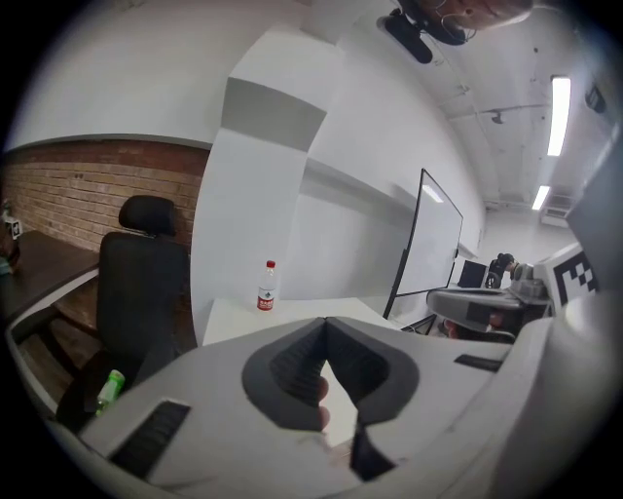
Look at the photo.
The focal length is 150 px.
camera distance: the spot at (385, 182) less than the spot at (218, 141)?
A) Yes B) No

B

Give me the range from the camera to the spot at (237, 248).
A) 1.075 m B) 0.557 m

B

Report the depth value at the spot at (272, 299).
A) 0.536 m B) 0.972 m

A

Less than 0.23 m from the camera: is that where the spot at (195, 240) is?
A) No B) Yes

A

What depth does the camera see the spot at (359, 294) at?
A) 0.680 m B) 1.925 m C) 3.239 m D) 1.144 m

D

Give me the depth of the spot at (208, 277).
A) 0.525 m B) 0.205 m C) 0.328 m D) 0.128 m

A

